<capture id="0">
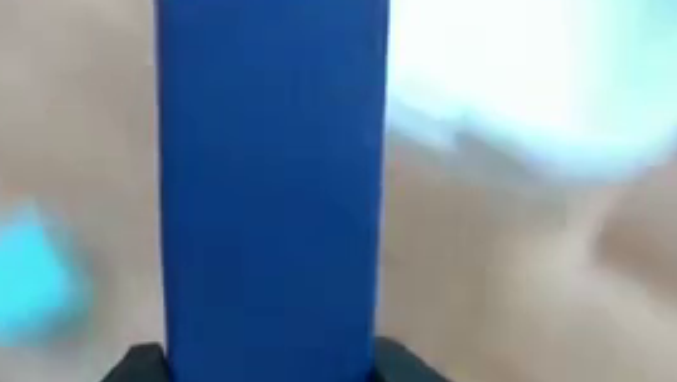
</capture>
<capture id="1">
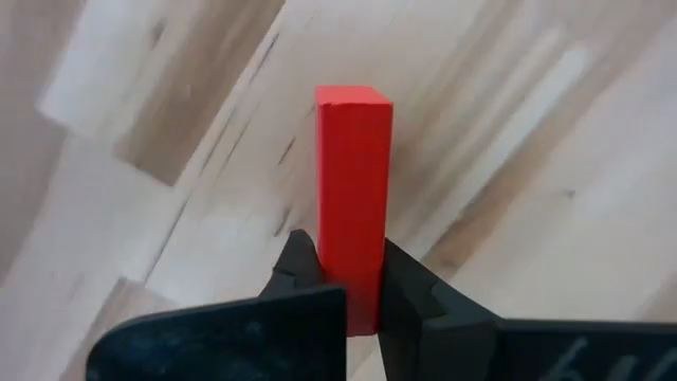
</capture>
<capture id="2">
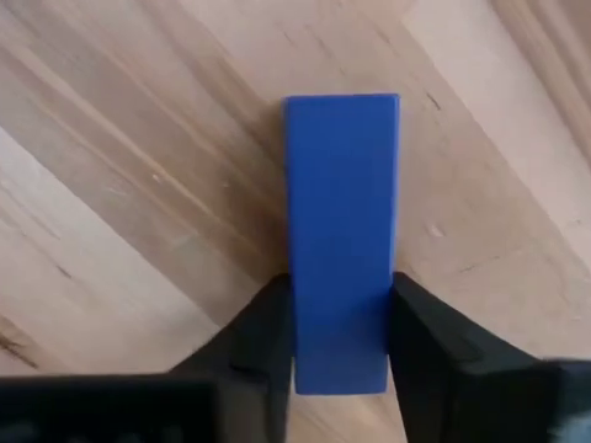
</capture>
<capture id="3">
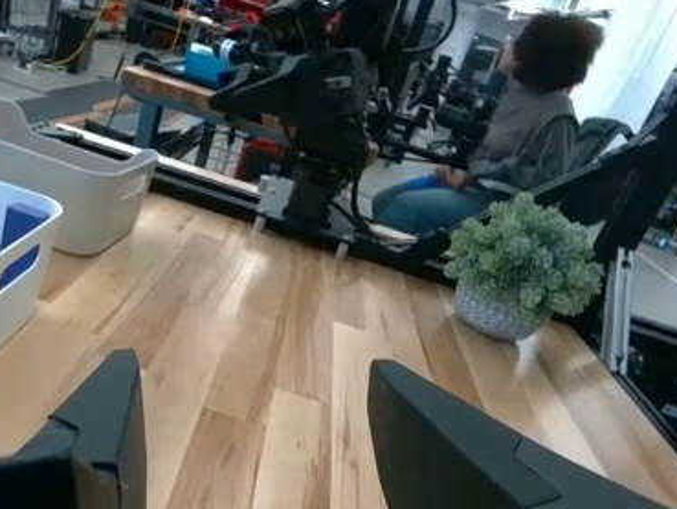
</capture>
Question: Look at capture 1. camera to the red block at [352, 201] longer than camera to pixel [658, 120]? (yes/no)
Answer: No.

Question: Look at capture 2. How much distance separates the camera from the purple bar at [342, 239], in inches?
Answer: 3.5 inches.

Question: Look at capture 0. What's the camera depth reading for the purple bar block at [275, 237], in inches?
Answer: 3.6 inches.

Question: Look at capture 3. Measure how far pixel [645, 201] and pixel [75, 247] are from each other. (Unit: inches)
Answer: 25.2 inches.

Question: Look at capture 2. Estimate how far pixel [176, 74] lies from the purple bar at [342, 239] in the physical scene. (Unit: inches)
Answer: 2.1 inches.

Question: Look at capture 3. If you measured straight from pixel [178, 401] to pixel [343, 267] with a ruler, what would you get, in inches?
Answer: 14.5 inches.

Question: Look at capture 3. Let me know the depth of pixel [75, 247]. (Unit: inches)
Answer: 19.8 inches.

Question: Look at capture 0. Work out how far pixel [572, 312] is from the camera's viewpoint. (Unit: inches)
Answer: 10.1 inches.

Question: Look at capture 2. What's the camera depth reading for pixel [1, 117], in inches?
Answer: 3.8 inches.

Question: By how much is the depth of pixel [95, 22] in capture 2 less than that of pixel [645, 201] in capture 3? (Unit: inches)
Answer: 26.2 inches.

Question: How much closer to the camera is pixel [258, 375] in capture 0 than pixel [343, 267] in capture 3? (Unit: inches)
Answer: 24.4 inches.

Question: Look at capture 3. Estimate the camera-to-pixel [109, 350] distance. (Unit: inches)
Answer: 15.6 inches.

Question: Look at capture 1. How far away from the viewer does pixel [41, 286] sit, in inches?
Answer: 4.8 inches.

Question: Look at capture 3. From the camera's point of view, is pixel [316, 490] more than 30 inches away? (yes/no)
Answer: No.

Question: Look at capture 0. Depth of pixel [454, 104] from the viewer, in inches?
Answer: 7.4 inches.

